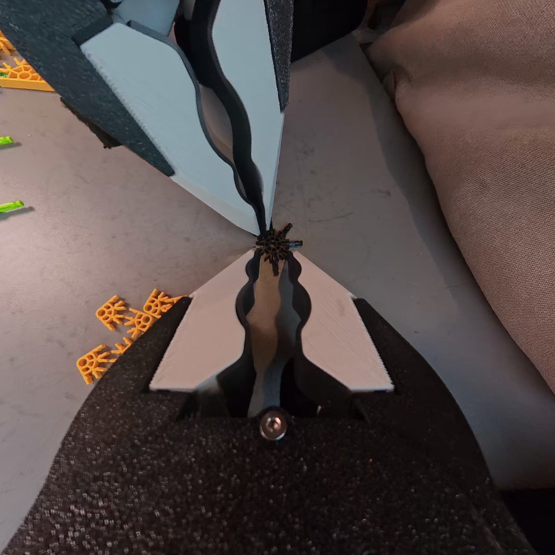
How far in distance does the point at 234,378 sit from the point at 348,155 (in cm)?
19.1

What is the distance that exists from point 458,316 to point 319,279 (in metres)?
0.122

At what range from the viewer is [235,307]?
0.298 feet

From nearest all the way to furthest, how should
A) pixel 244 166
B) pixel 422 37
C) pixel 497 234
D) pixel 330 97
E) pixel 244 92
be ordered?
1. pixel 244 92
2. pixel 244 166
3. pixel 497 234
4. pixel 422 37
5. pixel 330 97

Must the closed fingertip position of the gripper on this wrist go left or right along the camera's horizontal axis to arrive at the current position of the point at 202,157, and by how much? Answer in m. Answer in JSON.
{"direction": "left", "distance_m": 0.032}

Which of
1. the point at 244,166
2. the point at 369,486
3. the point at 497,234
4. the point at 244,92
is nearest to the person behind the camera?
the point at 369,486

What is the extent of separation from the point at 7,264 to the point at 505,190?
0.949 ft

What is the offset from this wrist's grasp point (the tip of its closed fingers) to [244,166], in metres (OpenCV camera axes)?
(-0.016, -0.042, -0.035)

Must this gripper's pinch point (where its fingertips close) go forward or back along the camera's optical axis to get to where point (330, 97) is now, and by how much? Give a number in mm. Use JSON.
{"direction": "forward", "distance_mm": 53}

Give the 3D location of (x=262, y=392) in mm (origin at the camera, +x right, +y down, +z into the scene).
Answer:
(-9, 66, 134)

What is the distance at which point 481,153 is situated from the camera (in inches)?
5.49

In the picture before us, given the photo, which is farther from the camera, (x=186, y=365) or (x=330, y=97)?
(x=330, y=97)

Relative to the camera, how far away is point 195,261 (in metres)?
0.151

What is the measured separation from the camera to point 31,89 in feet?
0.556

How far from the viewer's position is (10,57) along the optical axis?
175 millimetres

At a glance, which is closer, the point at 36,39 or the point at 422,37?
the point at 36,39

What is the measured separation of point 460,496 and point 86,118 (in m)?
0.142

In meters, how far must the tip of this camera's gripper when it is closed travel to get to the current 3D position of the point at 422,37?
0.180

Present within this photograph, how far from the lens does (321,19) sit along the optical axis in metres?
0.207

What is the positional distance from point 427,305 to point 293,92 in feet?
0.672

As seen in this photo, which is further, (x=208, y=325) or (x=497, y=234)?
(x=497, y=234)

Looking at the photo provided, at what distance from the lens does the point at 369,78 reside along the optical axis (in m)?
0.218

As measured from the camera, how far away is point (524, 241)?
5.12 inches

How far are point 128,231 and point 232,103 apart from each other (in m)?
0.103

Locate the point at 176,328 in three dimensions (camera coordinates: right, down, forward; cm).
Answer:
(-3.5, 1.8, 8.2)

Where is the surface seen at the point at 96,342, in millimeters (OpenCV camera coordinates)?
(-101, 36, 131)

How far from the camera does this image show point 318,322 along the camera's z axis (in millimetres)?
85
